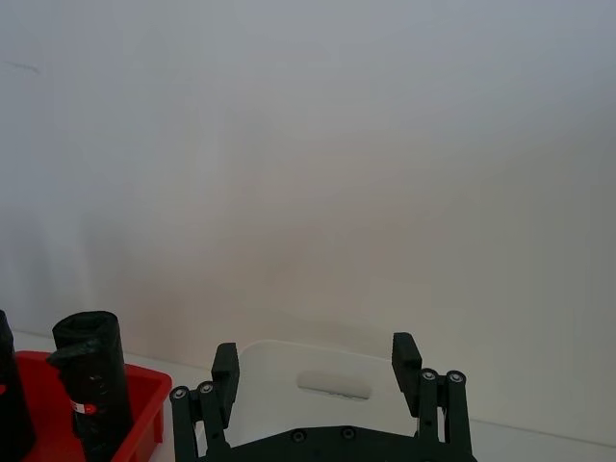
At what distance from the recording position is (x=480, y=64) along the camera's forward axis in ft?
1.06

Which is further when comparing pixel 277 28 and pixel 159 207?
pixel 159 207

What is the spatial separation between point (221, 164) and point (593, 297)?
401mm

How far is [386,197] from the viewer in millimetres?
378

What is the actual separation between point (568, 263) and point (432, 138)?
0.607 ft

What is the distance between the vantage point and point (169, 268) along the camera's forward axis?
0.45 m

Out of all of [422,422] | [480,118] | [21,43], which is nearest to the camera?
[422,422]

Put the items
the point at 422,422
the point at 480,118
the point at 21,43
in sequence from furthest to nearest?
the point at 21,43
the point at 480,118
the point at 422,422

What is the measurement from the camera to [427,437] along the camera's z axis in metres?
0.11

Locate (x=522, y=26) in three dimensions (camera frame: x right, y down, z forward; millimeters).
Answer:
(176, -168, 307)

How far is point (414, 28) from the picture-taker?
32.2 cm

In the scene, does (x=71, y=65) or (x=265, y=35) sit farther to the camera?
(x=71, y=65)

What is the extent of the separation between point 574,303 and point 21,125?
616 millimetres

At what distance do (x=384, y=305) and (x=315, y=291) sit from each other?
7.9 centimetres

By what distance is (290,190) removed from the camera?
0.39 meters

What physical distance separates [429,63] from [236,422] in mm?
389

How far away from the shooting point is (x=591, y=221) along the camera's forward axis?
353mm

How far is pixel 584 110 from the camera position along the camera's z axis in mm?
322

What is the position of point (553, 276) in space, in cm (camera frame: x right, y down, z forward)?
(24.9, 4.5, 37.8)

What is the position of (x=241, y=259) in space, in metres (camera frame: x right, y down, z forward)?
(-0.074, 0.032, 0.430)

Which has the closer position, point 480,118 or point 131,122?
point 480,118

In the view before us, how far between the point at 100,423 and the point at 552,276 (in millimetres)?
444

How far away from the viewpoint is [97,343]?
0.29 metres
